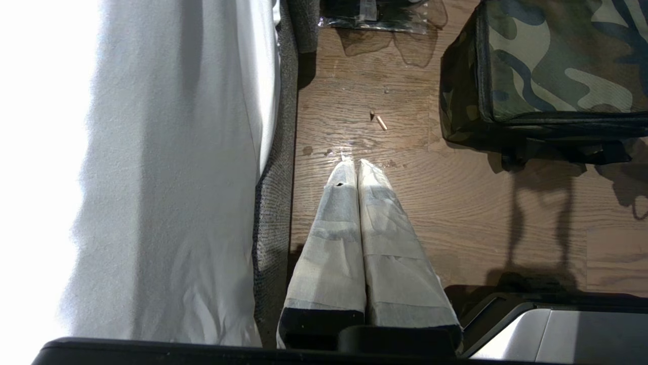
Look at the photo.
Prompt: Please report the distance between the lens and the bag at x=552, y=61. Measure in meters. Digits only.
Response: 0.490

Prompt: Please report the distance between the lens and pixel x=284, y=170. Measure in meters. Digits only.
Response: 0.428

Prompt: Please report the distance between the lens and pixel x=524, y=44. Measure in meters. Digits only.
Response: 0.493

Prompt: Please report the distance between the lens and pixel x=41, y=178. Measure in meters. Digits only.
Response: 0.090

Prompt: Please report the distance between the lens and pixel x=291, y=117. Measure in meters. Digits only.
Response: 0.491

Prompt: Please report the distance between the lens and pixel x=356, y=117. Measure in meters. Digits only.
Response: 0.664

